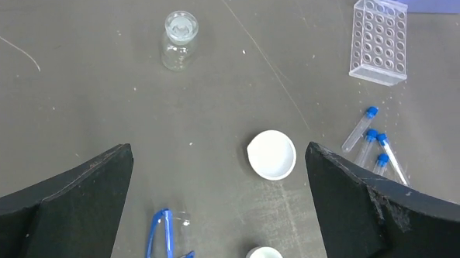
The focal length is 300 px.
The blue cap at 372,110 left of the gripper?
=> No.
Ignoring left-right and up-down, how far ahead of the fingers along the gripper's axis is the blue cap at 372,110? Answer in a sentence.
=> Moving straight along its axis, the tool tip reaches the level of the blue cap at 372,110 after 22.1 cm.
